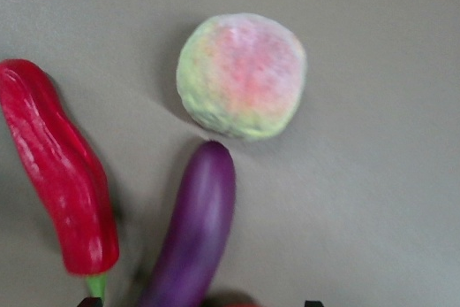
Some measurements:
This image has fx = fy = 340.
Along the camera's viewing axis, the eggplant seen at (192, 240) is 20.7 cm out.
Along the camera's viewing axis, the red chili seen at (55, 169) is 18.7 cm out.
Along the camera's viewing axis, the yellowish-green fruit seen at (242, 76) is 17.2 cm out.
